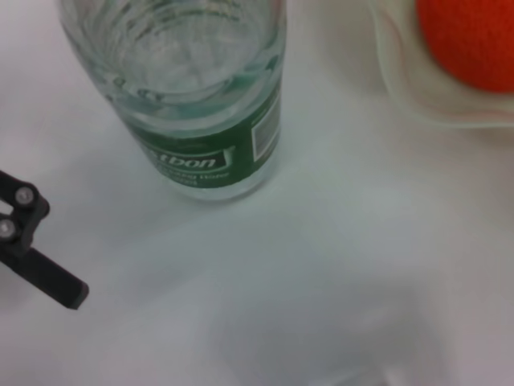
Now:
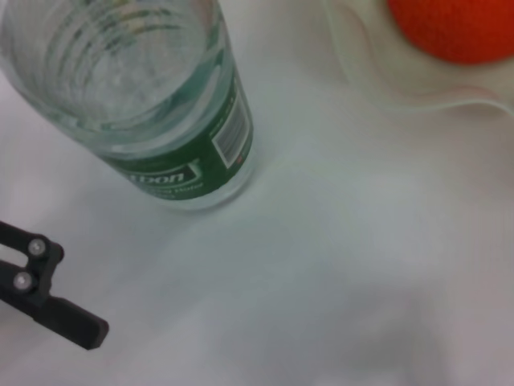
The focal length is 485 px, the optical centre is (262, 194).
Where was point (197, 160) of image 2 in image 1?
[233, 148]
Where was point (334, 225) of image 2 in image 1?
[345, 233]
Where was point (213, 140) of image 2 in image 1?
[252, 129]
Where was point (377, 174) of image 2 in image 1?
[393, 188]
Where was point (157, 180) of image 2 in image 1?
[187, 163]
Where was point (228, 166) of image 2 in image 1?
[255, 160]
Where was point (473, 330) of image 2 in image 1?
[472, 351]
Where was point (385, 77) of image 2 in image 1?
[410, 94]
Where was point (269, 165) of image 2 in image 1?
[287, 165]
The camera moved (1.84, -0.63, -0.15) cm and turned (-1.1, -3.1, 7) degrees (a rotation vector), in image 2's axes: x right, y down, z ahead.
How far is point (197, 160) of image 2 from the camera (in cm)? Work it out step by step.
In image 1: (233, 148)
Lens distortion: small
With the camera's turn undone = (233, 148) rotated by (1.1, 3.1, -7) degrees = (253, 141)
Shift in x = 253 - 197 = 56 px
Pixels from centre = 253 - 262 = -9 px
Depth = (focal length * move right - pixels from centre * move ahead) / shift = (485 * 1.84 - (-9) * (-0.15)) / 56 = (892.4 - 1.35) / 56 = 891.05 / 56 = 15.9 cm
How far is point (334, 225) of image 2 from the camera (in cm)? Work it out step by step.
In image 1: (345, 233)
Lens distortion: small
With the camera's turn undone = (345, 233) rotated by (1.1, 3.1, -7) degrees = (376, 212)
Shift in x = 376 - 334 = 42 px
Pixels from centre = 376 - 262 = 114 px
Depth = (focal length * move right - pixels from centre * move ahead) / shift = (485 * 1.84 - 114 * (-0.15)) / 42 = (892.4 - (-17.1)) / 42 = 909.5 / 42 = 21.7 cm
